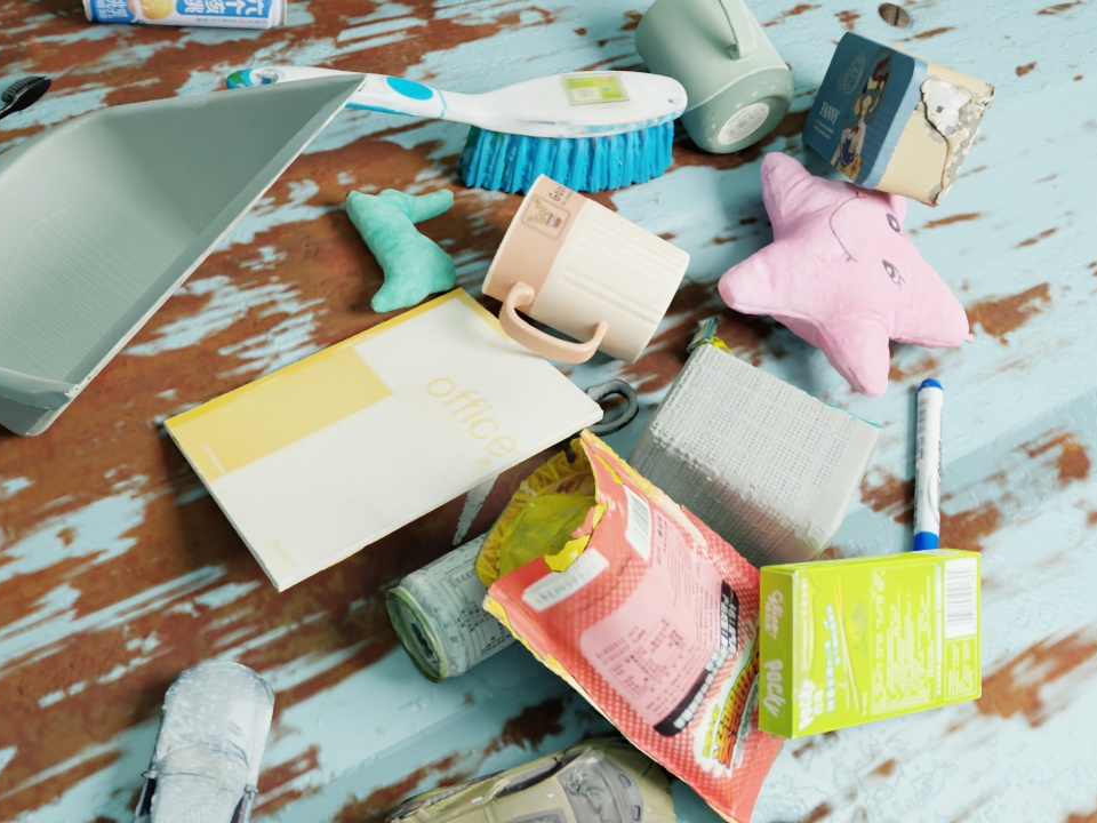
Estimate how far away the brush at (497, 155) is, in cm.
67.9
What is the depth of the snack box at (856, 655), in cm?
56.4
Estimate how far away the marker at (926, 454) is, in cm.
67.4
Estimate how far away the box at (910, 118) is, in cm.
73.4
